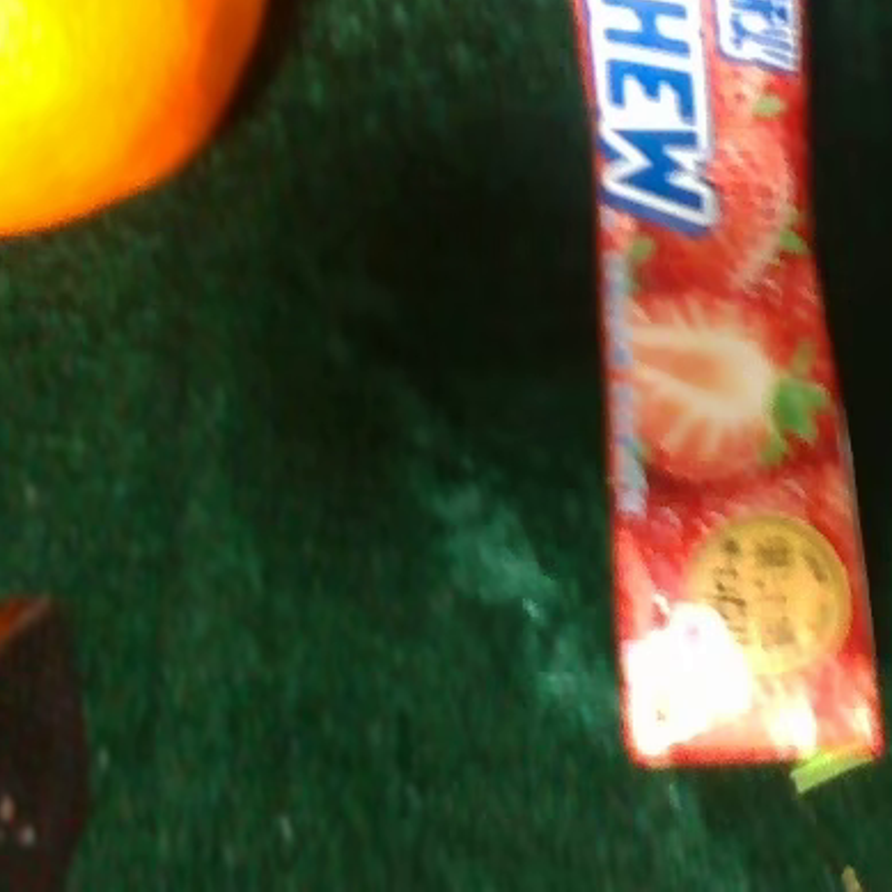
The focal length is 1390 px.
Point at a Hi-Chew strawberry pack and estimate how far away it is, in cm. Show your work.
Position in the image: (711, 299)
Edges: (602, 296), (816, 278)
Span in pixels = √((816 − 602)² + (296 − 278)²) = 215 px
Actual span ≈ 2.5 cm
Depth = focal length × actual span ÷ span in pixels = 1390 × 2.5 ÷ 215 = 16.2 cm
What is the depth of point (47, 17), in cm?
13.9
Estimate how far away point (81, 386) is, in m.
0.190
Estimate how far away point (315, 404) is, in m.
0.187
